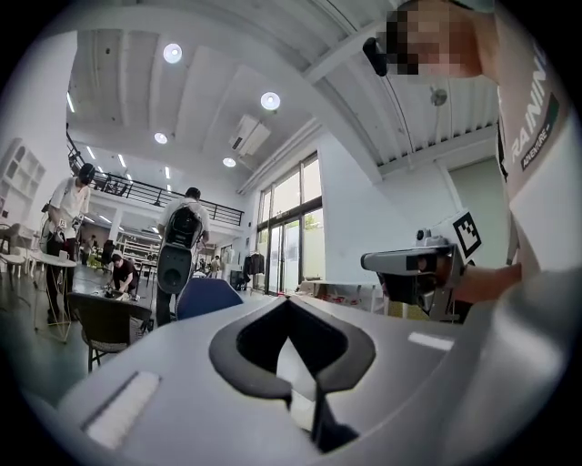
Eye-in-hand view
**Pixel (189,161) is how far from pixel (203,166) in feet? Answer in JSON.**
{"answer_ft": 2.0}

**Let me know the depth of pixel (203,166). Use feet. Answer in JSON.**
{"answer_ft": 16.2}

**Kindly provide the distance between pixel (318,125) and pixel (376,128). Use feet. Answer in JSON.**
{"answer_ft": 8.3}

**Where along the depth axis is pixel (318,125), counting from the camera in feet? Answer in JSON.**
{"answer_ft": 10.8}

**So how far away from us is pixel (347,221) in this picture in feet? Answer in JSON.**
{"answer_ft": 8.1}

